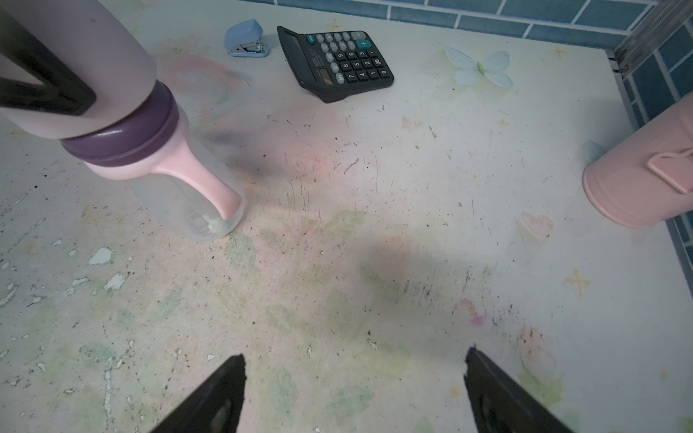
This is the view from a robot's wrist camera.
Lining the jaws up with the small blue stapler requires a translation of 16.7 centimeters left and 15.3 centimeters up.
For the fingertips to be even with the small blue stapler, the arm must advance 38.8 centimeters.
